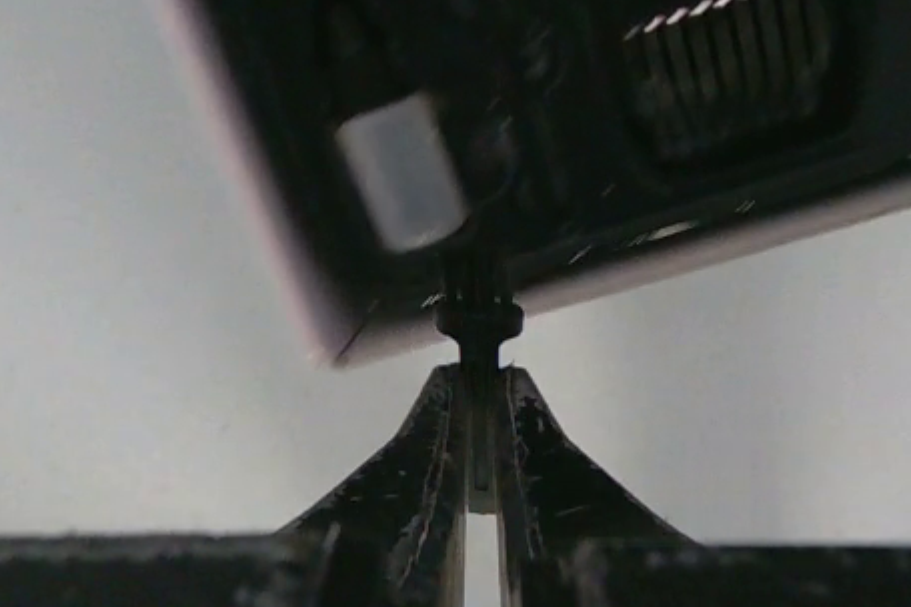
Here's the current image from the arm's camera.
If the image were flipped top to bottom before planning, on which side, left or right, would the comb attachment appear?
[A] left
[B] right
B
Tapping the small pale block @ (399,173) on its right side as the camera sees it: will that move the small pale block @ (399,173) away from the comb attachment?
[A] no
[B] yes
B
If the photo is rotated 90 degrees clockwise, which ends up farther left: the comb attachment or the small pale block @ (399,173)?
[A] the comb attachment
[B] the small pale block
B
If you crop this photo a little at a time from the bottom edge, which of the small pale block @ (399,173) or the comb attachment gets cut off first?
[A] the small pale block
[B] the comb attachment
A
